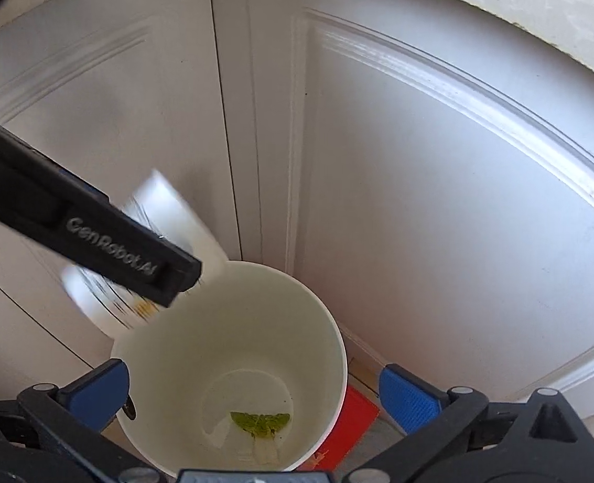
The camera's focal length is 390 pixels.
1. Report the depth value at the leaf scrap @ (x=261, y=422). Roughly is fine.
approximately 0.54 metres
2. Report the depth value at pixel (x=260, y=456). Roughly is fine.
approximately 0.50 metres
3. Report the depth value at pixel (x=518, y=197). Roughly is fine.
approximately 0.30 metres
